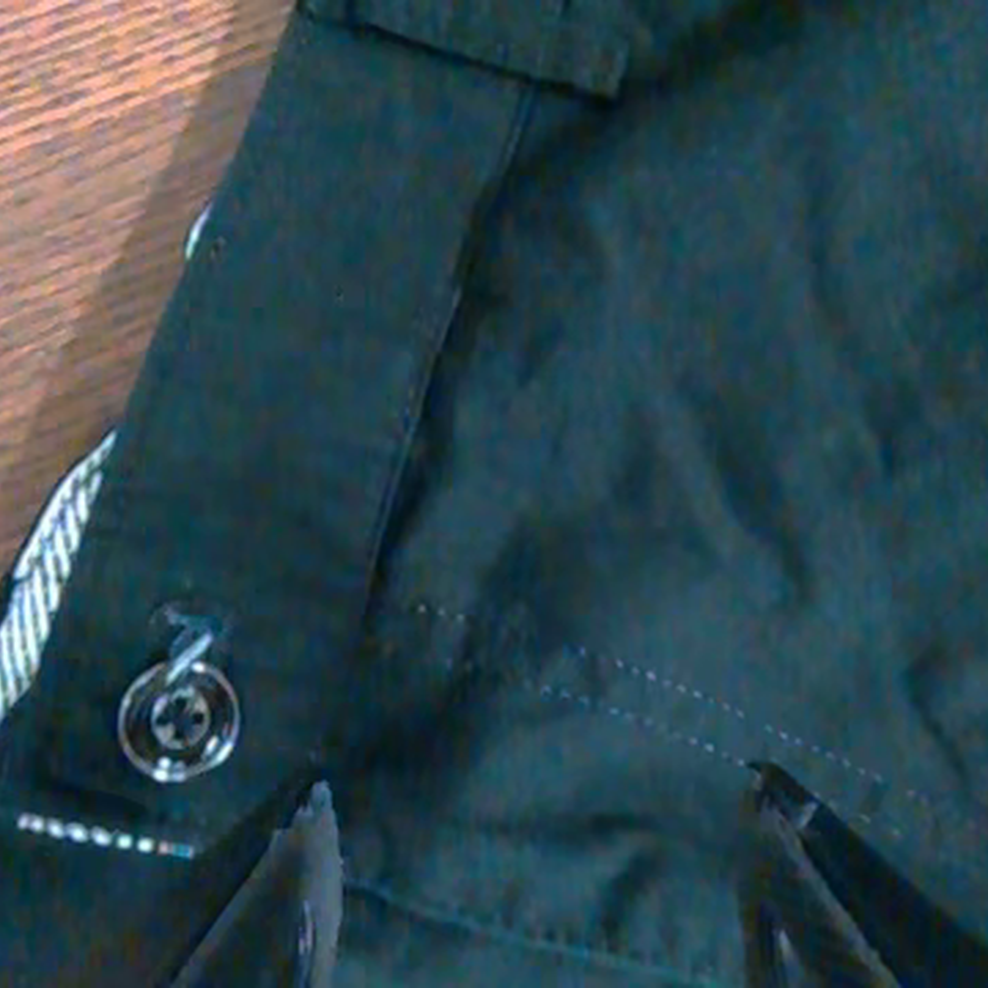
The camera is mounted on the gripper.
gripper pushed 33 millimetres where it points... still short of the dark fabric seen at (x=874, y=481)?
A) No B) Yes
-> B
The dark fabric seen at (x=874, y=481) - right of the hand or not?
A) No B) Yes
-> B
